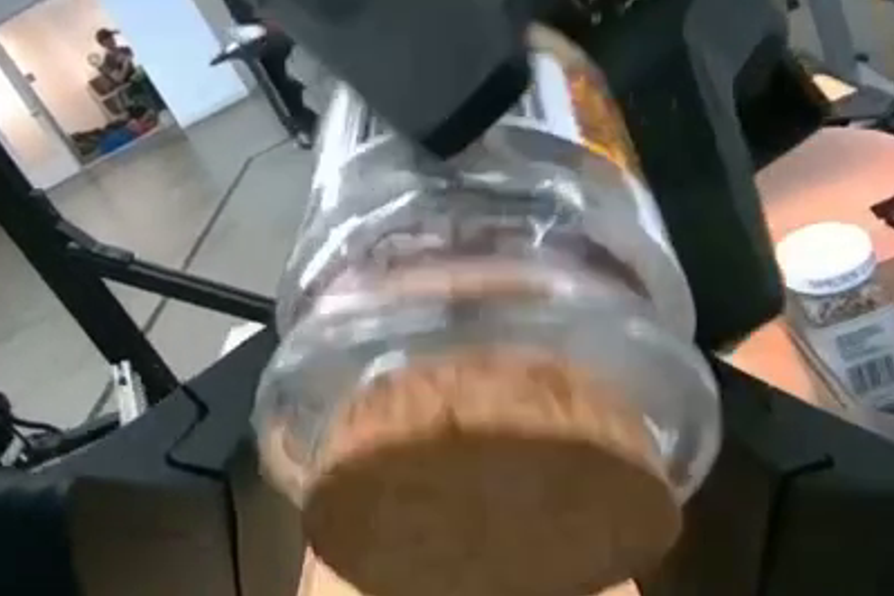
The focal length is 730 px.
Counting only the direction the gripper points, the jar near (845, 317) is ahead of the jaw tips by 22.7 centimetres.
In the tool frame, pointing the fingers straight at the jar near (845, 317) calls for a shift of 22.7 centimetres to the right and 12.7 centimetres down.
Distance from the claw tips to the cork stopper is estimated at 4.7 centimetres.
